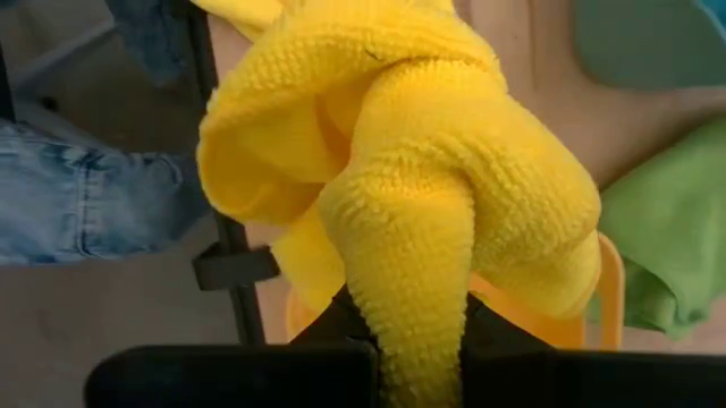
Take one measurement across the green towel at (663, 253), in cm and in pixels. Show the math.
Actual span ≈ 13.5 cm
Edge pixels: (663, 152), (663, 331)
Apparent span = 331 - 152 = 179 px
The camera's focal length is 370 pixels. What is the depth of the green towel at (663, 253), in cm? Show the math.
Distance from the camera = focal length · actual span / apparent span = 370 · 13.5 / 179 = 27.9 cm
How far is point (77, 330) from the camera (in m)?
1.042
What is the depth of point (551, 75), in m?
0.282
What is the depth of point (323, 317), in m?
0.068
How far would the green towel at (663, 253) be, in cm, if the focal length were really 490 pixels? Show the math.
Distance from the camera = focal length · actual span / apparent span = 490 · 13.5 / 179 = 37.0 cm
